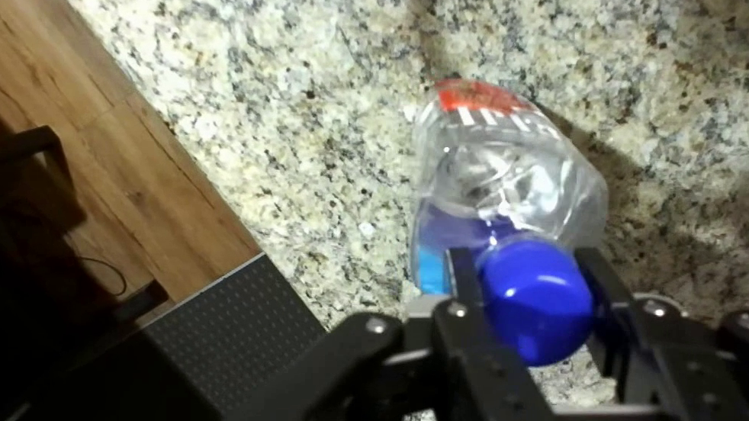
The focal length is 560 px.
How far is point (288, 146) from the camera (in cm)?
31.4
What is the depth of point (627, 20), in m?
0.282
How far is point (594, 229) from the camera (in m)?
0.184
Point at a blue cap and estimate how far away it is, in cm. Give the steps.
Position in the image: (539, 307)
Edge pixels: (507, 243), (565, 358)
Span in the image = √((565 - 507)² + (358 - 243)²) = 129 px
Real span ≈ 3.3 cm
Depth = focal length × real span / span in the image = 560 × 3.3 / 129 = 14.3 cm
